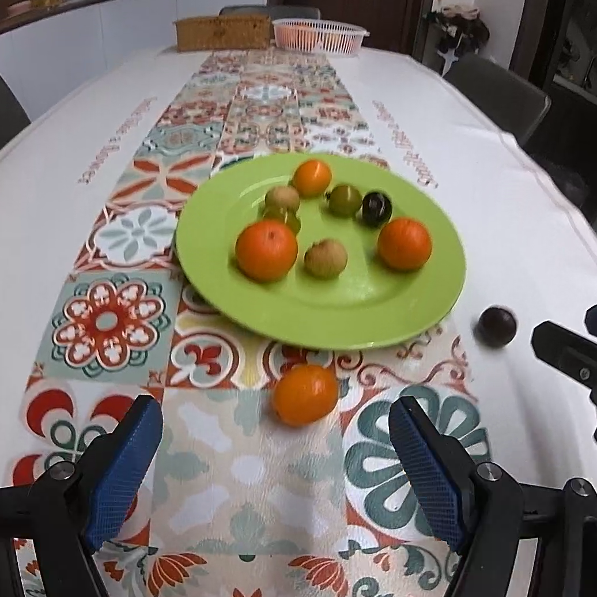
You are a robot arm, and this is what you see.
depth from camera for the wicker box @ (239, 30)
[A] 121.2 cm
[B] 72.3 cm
[B] 72.3 cm

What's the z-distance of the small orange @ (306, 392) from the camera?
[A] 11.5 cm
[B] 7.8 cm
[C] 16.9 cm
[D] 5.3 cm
[C] 16.9 cm

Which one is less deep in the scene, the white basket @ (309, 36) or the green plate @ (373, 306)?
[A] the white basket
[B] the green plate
[B] the green plate

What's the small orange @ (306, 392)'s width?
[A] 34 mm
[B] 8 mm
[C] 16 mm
[A] 34 mm

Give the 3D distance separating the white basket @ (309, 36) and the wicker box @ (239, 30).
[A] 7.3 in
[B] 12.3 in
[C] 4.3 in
[A] 7.3 in

